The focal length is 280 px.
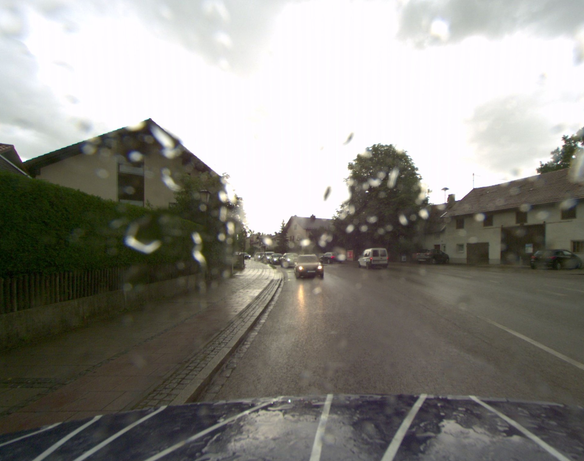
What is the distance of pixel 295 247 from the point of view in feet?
197

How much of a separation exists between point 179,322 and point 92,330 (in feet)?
4.94

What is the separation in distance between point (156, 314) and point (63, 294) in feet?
6.70

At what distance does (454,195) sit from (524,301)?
3077 cm

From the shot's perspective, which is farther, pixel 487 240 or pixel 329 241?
pixel 329 241

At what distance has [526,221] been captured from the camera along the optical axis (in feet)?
72.2

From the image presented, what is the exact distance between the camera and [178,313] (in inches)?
293

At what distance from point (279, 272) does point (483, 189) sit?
25954 mm

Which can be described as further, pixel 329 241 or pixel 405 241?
pixel 329 241

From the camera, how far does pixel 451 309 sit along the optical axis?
686 cm

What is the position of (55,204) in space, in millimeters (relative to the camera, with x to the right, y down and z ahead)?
(-4139, -411, 5686)

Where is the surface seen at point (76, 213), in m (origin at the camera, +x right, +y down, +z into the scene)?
(-4.13, -0.29, 6.14)

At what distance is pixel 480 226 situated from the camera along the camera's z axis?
2584 centimetres

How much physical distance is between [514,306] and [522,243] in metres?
20.9

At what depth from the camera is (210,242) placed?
13.8 meters

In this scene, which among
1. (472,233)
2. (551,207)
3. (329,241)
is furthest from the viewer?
(329,241)

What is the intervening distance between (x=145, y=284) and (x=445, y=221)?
32125 mm

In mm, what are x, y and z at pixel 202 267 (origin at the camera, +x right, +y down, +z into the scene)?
(-3811, 1680, 12873)

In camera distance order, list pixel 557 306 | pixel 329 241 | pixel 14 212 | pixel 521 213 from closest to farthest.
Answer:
1. pixel 14 212
2. pixel 557 306
3. pixel 521 213
4. pixel 329 241

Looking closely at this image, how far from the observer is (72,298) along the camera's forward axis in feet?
19.3

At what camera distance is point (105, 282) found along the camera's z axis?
677cm

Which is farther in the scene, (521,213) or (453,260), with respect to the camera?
(453,260)

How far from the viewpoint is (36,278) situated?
5.17m
